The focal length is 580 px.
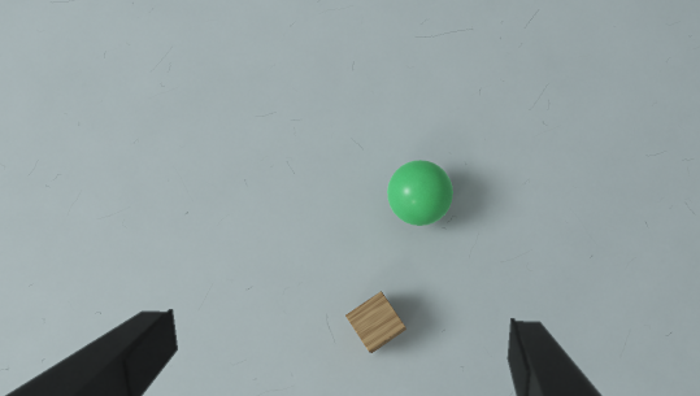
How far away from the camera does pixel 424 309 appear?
0.351m

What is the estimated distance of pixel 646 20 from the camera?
1.278ft

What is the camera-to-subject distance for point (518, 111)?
1.250 ft

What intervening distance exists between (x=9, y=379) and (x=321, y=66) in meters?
0.273

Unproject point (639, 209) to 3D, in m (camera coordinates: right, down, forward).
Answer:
(0.184, 0.007, 0.353)

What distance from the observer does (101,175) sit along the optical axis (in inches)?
15.75

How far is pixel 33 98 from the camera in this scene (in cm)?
42.2

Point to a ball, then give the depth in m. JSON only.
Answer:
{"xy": [420, 192], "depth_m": 0.332}

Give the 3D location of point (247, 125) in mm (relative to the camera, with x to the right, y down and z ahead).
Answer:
(-66, -48, 399)

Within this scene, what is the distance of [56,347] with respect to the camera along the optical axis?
37.1cm

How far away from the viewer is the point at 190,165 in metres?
0.396

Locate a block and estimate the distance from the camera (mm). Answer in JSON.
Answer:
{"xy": [375, 322], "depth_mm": 328}

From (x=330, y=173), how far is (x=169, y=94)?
0.406ft

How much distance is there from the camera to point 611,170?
363 mm
